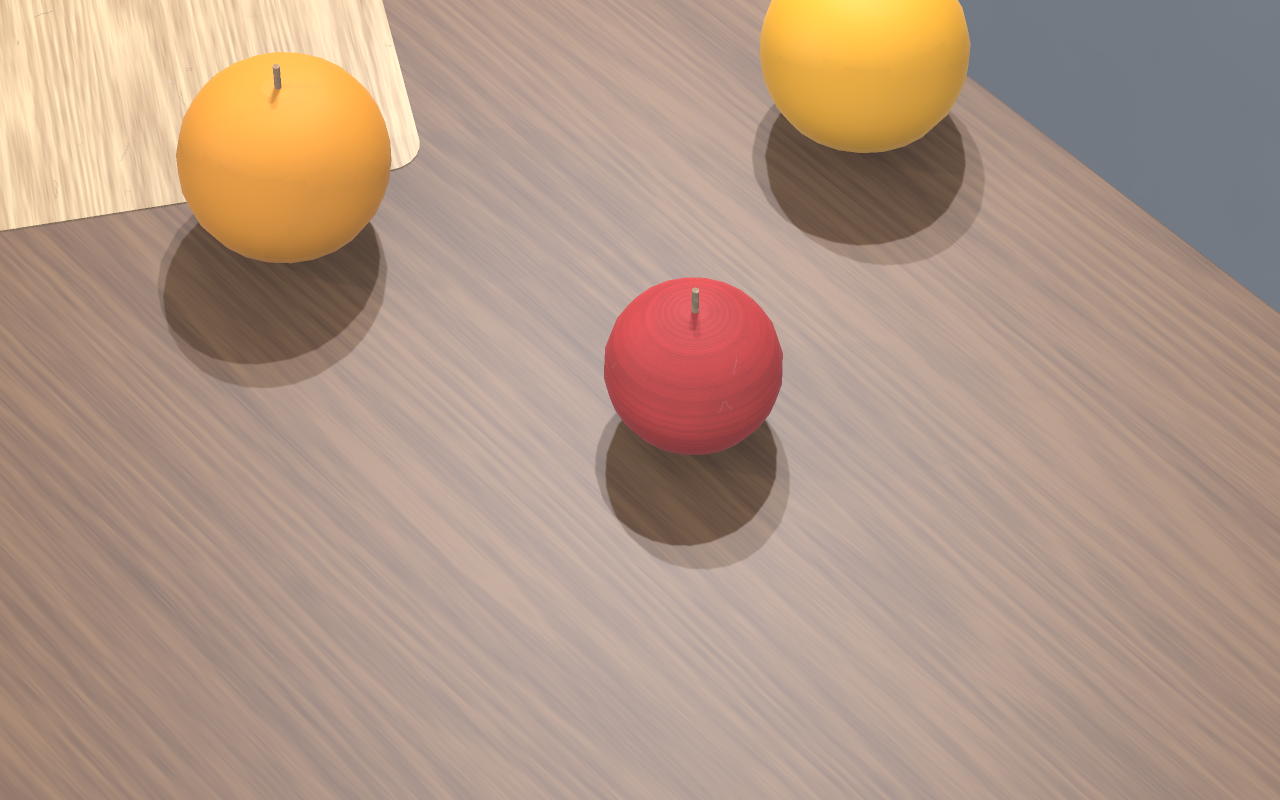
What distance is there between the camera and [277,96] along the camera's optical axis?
1.37 metres

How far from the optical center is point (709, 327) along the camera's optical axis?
131.6 cm

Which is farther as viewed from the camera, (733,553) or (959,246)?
(959,246)

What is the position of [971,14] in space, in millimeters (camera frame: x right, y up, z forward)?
(173, 201, 2030)

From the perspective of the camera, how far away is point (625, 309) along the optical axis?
1338 mm

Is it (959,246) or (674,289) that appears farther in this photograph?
(959,246)

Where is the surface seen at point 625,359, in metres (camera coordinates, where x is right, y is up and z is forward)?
(-0.005, 0.014, 1.322)

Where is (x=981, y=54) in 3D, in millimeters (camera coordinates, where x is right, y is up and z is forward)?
(179, 181, 2042)

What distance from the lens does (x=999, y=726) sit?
1278 millimetres

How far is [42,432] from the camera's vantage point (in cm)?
135.7

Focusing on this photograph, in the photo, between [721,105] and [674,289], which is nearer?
[674,289]

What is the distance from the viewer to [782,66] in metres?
1.41

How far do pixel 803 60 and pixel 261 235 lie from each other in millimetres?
206

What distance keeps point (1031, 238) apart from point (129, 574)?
353 mm

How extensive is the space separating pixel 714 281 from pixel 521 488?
3.84 inches

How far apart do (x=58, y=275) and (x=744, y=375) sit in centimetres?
26.4

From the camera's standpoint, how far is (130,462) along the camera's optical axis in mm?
1349

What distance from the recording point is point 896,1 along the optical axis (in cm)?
140.2

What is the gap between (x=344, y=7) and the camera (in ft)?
4.92

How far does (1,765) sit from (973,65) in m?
0.93

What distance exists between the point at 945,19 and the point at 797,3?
5.4cm
